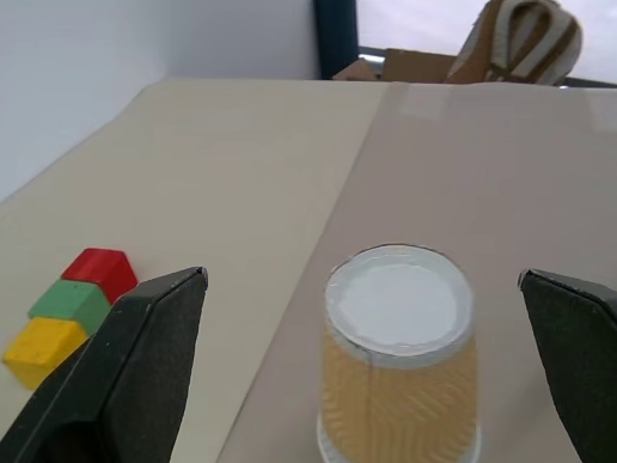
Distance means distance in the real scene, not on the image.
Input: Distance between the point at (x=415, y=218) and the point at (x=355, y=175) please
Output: 4.1 inches
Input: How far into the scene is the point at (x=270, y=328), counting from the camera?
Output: 14.8 inches
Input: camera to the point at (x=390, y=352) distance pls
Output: 5.8 inches
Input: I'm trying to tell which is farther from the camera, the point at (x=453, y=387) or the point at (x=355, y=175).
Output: The point at (x=355, y=175)
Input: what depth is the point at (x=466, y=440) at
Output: 6.9 inches
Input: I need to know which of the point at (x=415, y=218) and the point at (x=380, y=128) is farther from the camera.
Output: The point at (x=380, y=128)
